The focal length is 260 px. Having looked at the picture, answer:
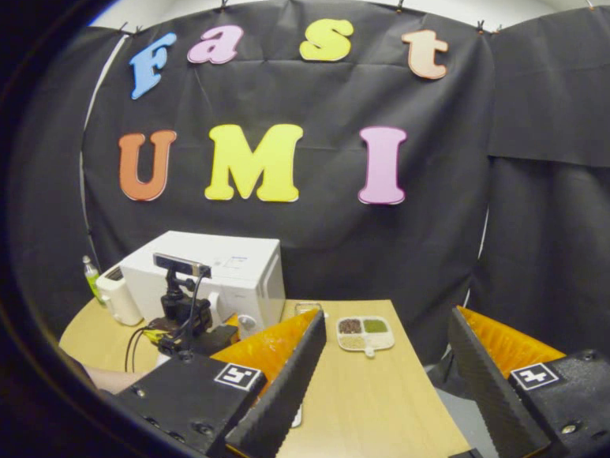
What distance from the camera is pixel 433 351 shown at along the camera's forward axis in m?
1.114

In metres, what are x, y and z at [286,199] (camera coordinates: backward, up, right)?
(-0.920, 0.120, -0.068)

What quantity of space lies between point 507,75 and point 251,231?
4.102ft

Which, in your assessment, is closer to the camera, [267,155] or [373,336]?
[373,336]

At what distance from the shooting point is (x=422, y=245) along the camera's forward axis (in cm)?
92.6

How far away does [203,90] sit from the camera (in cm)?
79.8

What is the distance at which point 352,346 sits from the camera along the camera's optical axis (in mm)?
630

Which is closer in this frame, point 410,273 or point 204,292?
point 204,292

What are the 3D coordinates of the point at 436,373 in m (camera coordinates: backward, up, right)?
(-1.072, -0.946, 0.658)

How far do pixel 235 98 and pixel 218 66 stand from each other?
7.53 inches

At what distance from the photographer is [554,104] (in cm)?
41.1

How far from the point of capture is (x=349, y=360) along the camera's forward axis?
579 mm

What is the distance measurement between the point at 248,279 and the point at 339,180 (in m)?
0.519

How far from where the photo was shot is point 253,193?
0.923 metres

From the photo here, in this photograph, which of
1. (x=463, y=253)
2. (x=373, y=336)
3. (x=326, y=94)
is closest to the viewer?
(x=373, y=336)

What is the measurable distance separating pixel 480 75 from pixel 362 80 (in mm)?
520

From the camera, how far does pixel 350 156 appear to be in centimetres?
85.5
